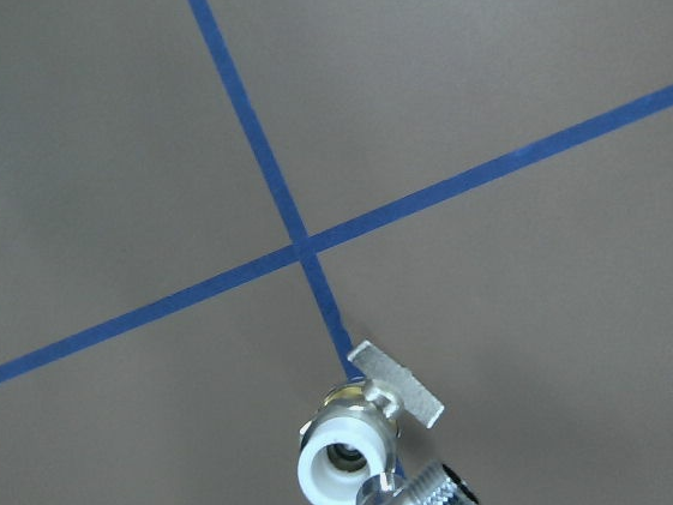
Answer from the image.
Please tell me the depth of the chrome pipe at (428, 503) as seen from the camera.
Roughly 151mm
What is the true 3D distance from the point at (461, 138) to the point at (534, 174)?
Roughly 42mm
How far is it from the chrome pipe at (428, 503) over to the valve at (346, 458)?
Roughly 79mm
